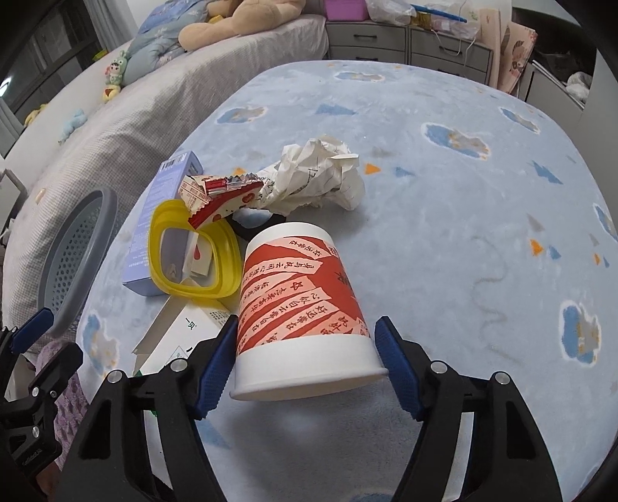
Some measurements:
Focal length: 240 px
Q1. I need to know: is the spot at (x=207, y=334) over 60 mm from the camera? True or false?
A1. true

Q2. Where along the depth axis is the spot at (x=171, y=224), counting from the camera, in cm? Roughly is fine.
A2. approx. 14 cm

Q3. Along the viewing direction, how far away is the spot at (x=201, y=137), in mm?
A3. approx. 282 mm

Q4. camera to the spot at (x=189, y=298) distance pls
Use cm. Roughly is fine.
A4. approx. 13 cm

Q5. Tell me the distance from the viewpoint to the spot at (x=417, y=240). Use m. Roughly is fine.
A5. approx. 0.16 m

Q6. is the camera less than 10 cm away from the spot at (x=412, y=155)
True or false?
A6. false

